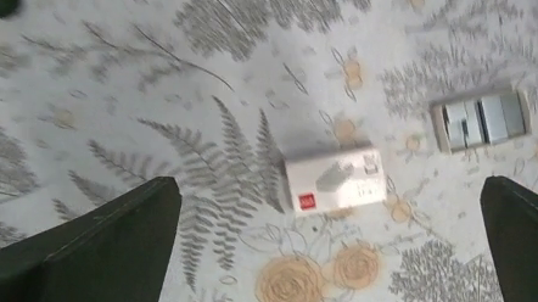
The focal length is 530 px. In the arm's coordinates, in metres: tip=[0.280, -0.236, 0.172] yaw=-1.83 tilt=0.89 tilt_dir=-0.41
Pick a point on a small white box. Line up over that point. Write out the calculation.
Small white box: at (336, 182)
Where the gripper would land: (287, 148)
Error right in the image ≈ 0.026 m
Error up in the image ≈ -0.018 m
Image right, in the arm's axes = (cos(yaw), sin(yaw)) = (cos(-1.83), sin(-1.83)) = (-0.256, -0.967)
Image up, in the arm's axes = (-sin(yaw), cos(yaw)) = (0.967, -0.256)
Move = error right × image right + error up × image up = 0.026 × (-0.256, -0.967) + (-0.018) × (0.967, -0.256) = (-0.024, -0.021) m
Target = tip + move = (0.280, -0.236) + (-0.024, -0.021) = (0.256, -0.257) m
Distance to move = √((-0.024)² + (-0.021)²) = 0.032 m
Lined up already (within 0.02 m)? 0.032 ≥ 0.02, so no
